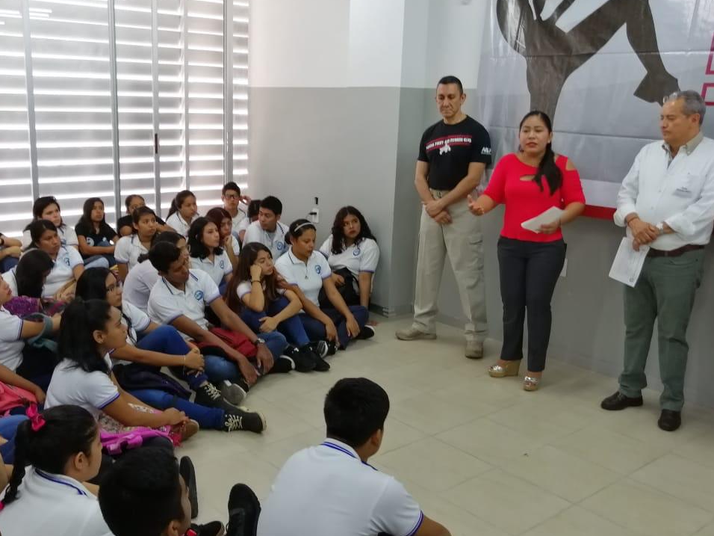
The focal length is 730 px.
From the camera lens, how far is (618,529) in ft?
9.76

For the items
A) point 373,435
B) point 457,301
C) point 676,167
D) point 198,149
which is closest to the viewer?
point 373,435

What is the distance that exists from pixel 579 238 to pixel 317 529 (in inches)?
128

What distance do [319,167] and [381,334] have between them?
5.58 ft

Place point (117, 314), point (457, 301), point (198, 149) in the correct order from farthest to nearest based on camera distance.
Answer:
point (198, 149), point (457, 301), point (117, 314)

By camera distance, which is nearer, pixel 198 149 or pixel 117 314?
pixel 117 314

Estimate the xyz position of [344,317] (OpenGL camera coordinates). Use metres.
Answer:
(-0.09, -0.34, -5.01)

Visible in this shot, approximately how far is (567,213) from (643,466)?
1.46 m

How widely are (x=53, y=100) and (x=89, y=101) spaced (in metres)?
0.31

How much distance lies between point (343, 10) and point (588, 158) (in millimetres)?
2496

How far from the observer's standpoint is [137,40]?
636 cm

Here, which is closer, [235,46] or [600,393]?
[600,393]

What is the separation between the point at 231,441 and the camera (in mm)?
3551

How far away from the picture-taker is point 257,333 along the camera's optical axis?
14.8ft

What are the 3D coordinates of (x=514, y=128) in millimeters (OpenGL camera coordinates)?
(1033, 915, -4877)

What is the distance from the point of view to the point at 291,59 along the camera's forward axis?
21.3 ft

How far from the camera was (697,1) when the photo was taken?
394cm

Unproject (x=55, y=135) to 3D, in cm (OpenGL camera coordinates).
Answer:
(-256, 112, -605)

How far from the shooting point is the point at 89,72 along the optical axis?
6161 millimetres

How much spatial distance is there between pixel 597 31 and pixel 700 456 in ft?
7.96

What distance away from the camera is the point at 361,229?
556 cm

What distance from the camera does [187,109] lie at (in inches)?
266
